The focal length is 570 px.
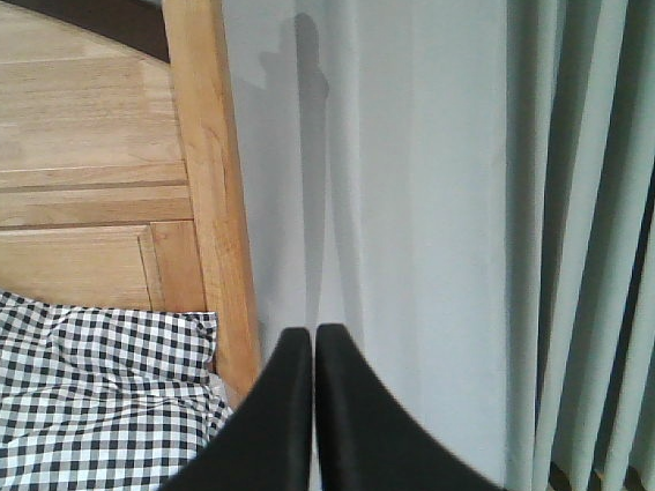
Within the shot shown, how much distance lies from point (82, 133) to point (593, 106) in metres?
0.753

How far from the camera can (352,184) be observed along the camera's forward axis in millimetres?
818

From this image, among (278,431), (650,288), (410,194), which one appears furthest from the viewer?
(650,288)

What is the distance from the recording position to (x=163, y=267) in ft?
2.699

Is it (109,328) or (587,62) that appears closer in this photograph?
(109,328)

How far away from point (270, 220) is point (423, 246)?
0.800ft

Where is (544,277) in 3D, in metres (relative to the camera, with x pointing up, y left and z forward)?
(-0.056, -0.379, 1.021)

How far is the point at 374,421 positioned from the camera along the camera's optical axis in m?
0.082

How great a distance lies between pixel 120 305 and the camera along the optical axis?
0.851 m

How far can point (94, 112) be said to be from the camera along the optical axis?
29.13 inches

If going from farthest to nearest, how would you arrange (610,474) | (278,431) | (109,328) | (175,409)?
(610,474)
(109,328)
(175,409)
(278,431)

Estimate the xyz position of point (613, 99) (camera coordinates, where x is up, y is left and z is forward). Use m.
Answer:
(0.236, -0.462, 0.938)

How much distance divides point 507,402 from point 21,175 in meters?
0.917

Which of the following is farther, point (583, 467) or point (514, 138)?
point (583, 467)

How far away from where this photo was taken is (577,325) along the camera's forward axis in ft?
3.588

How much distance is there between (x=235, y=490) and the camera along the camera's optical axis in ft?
0.214

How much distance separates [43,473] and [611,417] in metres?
1.002

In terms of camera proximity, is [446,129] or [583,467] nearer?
[446,129]

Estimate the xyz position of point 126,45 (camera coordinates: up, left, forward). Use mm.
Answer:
(252, 253, 708)

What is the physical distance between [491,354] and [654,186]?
1.241 ft

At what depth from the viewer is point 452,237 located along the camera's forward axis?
88.8cm

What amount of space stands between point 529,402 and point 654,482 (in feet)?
1.136

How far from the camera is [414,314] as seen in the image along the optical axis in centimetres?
92.4
